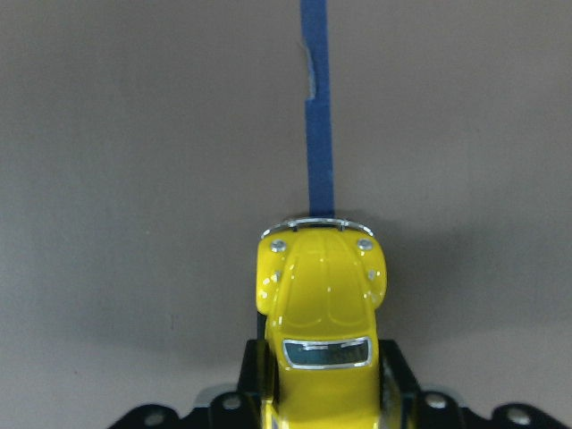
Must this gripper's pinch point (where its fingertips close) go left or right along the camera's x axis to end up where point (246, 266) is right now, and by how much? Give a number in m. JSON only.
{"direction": "left", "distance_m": 0.029}

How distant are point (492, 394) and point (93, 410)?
6.72 inches

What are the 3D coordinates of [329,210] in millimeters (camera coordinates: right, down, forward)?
(16, -1, 167)

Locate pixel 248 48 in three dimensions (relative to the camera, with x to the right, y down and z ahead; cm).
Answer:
(-1.6, -6.3, 15.7)

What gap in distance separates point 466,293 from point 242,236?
0.320ft

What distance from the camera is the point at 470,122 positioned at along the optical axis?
0.547ft

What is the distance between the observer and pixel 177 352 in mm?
169

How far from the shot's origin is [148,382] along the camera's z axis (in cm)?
17.0

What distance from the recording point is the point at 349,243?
0.494 feet

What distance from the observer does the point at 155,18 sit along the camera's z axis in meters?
0.153

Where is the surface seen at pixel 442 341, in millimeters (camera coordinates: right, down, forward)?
(66, 55, 177)

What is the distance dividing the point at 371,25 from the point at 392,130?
4.1 cm

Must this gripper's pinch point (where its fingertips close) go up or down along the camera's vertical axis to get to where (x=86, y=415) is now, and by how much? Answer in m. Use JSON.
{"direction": "down", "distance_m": 0.024}

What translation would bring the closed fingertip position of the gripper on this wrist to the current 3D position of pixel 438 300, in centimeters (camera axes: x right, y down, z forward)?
(5.1, -2.2, 1.4)

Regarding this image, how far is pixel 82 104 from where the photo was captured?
6.08 inches

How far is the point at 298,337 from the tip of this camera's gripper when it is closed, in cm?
3.3

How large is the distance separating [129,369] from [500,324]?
15.8 centimetres

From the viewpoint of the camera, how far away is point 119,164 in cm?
15.8

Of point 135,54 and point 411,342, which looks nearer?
point 135,54

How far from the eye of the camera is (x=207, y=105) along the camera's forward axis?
0.158 meters

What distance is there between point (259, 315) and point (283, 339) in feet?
0.107

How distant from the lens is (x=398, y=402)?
0.408 feet

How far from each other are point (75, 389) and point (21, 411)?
2.4 cm
